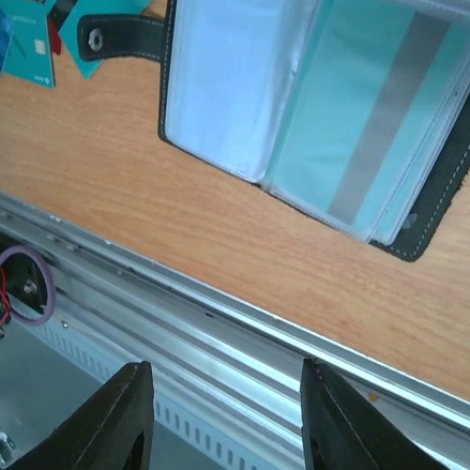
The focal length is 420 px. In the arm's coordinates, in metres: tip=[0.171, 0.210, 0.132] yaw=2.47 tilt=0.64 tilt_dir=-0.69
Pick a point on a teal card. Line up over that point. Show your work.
Teal card: pixel (28, 61)
Spot straight below the gripper: (387, 222)
Gap right in the picture ≈ -0.263 m
Gap up in the picture ≈ 0.056 m
Picture right, in the arm's axes = (cos(yaw), sin(yaw)) = (cos(2.47), sin(2.47)) = (-0.783, 0.622)
Picture up, in the arm's axes = (-sin(yaw), cos(yaw)) = (-0.622, -0.783)
Move = gap right · picture right + gap up · picture up = -0.263 · (-0.783, 0.622) + 0.056 · (-0.622, -0.783) = (0.171, -0.207) m
Target = tip + move = (0.171, 0.210) + (0.171, -0.207) = (0.342, 0.003) m
Length of the move = √(0.171² + (-0.207)²) = 0.268 m
Lined up to begin with (within 0.02 m)? 0.268 ≥ 0.02, so no
